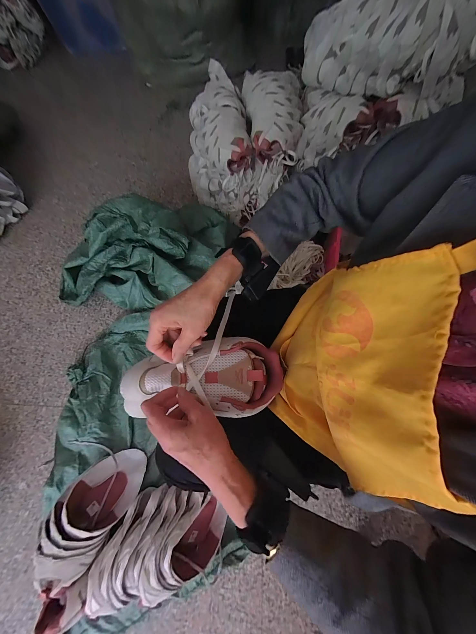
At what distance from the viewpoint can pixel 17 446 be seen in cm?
68.7

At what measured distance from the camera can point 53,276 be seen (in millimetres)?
888

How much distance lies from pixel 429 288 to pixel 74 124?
1799 millimetres

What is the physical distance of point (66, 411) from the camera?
69.3cm

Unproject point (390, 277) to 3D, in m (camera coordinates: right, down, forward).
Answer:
(0.142, -0.037, 0.207)

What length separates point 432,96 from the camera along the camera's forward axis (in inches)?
18.88

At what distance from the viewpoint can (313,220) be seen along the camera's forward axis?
32.6cm

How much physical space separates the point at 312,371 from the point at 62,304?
946mm

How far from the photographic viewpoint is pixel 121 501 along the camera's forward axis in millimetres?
603

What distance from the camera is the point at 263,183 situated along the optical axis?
0.747m

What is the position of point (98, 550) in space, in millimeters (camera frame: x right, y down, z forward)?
(-331, 552, 524)

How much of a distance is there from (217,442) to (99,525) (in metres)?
0.606

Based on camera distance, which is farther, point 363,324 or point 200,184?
point 200,184

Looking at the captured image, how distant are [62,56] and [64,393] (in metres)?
1.559

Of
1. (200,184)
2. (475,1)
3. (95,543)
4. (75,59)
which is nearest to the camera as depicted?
(475,1)

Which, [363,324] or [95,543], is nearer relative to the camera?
[363,324]

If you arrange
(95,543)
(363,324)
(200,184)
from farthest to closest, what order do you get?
(200,184)
(95,543)
(363,324)

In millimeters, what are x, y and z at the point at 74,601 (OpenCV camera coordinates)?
(-357, 623, 485)

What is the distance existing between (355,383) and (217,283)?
197 millimetres

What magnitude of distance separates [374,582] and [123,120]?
5.793 feet

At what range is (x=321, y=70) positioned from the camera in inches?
19.70

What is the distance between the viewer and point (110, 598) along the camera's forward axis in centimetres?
46.8

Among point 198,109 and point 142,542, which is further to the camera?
point 198,109
